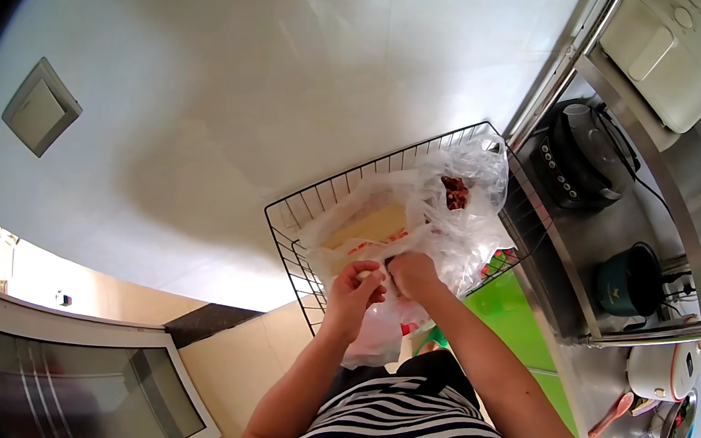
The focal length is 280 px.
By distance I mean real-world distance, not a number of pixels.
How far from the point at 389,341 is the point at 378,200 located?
0.275 metres

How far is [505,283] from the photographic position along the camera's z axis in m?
1.067

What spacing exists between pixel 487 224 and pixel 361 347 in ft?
1.118

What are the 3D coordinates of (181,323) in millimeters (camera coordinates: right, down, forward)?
(-901, 525, 1198)

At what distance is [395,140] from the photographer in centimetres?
48.0

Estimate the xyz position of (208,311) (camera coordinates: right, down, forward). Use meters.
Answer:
(-0.766, 0.473, 1.289)

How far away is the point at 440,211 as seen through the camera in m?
0.485

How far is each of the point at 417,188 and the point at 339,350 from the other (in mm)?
312

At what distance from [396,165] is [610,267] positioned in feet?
1.793

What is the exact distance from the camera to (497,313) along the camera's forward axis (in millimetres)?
1219

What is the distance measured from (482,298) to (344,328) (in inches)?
40.93

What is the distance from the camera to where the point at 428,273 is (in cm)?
46.5

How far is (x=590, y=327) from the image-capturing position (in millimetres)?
458

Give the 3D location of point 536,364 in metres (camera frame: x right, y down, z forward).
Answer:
(1.293, 1.030, 1.449)

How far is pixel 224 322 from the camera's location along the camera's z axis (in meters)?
1.297

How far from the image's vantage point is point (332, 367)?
357mm

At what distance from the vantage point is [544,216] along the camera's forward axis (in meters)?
0.533

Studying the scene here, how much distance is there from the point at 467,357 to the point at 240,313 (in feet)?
3.943
